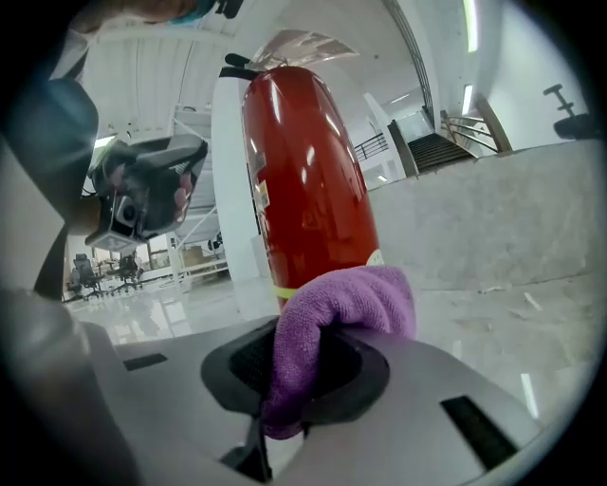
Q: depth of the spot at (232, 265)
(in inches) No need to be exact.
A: ~40 in
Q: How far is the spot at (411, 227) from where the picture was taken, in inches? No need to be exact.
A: ~12 in
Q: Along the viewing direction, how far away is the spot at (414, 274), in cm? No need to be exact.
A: ~31 cm
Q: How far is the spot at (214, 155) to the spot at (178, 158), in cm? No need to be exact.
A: ~126 cm
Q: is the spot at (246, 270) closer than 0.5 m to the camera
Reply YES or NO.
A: NO
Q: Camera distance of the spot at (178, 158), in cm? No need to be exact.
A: ~11 cm
